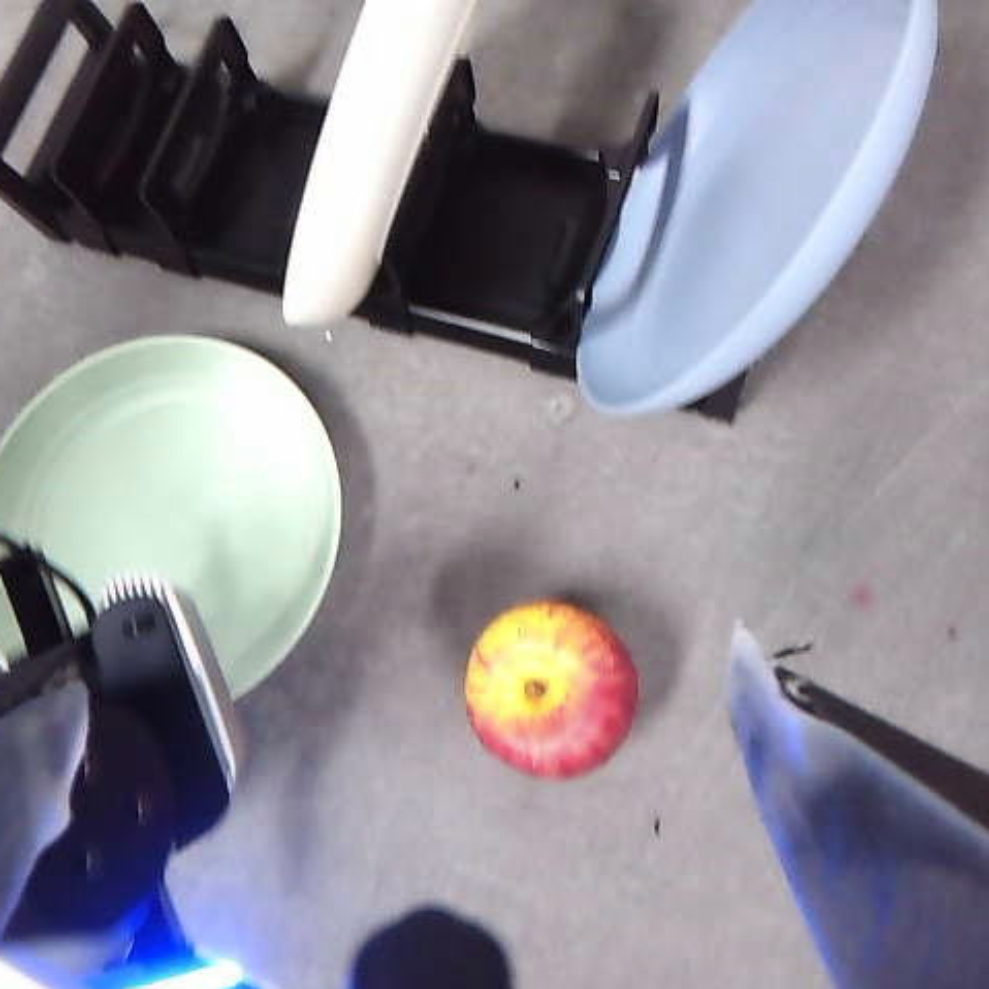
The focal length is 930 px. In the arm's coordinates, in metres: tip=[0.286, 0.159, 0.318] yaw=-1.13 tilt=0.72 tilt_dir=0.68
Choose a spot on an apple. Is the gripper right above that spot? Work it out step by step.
Apple: at (554, 688)
Where the gripper would land: (546, 764)
Error right in the image ≈ 0.007 m
Error up in the image ≈ 0.025 m
Image right, in the arm's axes = (cos(yaw), sin(yaw)) = (cos(-1.13), sin(-1.13)) = (0.427, -0.904)
Image up, in the arm's axes = (-sin(yaw), cos(yaw)) = (0.904, 0.427)
Move = error right × image right + error up × image up = 0.007 × (0.427, -0.904) + 0.025 × (0.904, 0.427) = (0.026, 0.004) m
Goal = tip + move = (0.286, 0.159) + (0.026, 0.004) = (0.312, 0.163) m
Distance to move = √(0.026² + 0.004²) = 0.026 m
Lined up (within 0.02 m)? 0.026 ≥ 0.02, so no
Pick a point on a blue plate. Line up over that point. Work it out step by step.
Blue plate: at (775, 197)
Where the gripper would land: (546, 764)
Error right in the image ≈ 0.098 m
Error up in the image ≈ 0.198 m
Image right, in the arm's axes = (cos(yaw), sin(yaw)) = (cos(-1.13), sin(-1.13)) = (0.427, -0.904)
Image up, in the arm's axes = (-sin(yaw), cos(yaw)) = (0.904, 0.427)
Move = error right × image right + error up × image up = 0.098 × (0.427, -0.904) + 0.198 × (0.904, 0.427) = (0.221, -0.004) m
Goal = tip + move = (0.286, 0.159) + (0.221, -0.004) = (0.507, 0.155) m
Distance to move = √(0.221² + (-0.004)²) = 0.221 m
Already lined up (within 0.02 m)? 0.221 ≥ 0.02, so no
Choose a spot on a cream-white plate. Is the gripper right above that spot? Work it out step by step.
Cream-white plate: at (370, 143)
Where the gripper would land: (546, 764)
Error right in the image ≈ -0.042 m
Error up in the image ≈ 0.194 m
Image right, in the arm's axes = (cos(yaw), sin(yaw)) = (cos(-1.13), sin(-1.13)) = (0.427, -0.904)
Image up, in the arm's axes = (-sin(yaw), cos(yaw)) = (0.904, 0.427)
Move = error right × image right + error up × image up = -0.042 × (0.427, -0.904) + 0.194 × (0.904, 0.427) = (0.157, 0.121) m
Goal = tip + move = (0.286, 0.159) + (0.157, 0.121) = (0.443, 0.280) m
Distance to move = √(0.157² + 0.121²) = 0.198 m
Lined up (within 0.02 m)? 0.198 ≥ 0.02, so no
